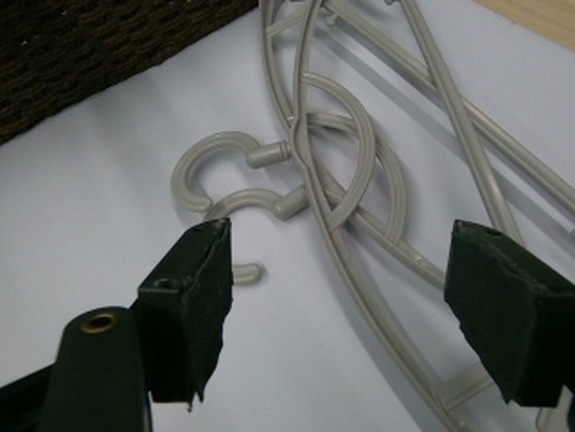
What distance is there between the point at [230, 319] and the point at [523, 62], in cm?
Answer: It's about 26.9 centimeters.
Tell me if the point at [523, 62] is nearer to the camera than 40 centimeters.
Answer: yep
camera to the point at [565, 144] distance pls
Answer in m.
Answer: Its depth is about 0.235 meters.
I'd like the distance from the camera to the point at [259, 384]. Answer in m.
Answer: I'd estimate 0.203 meters.
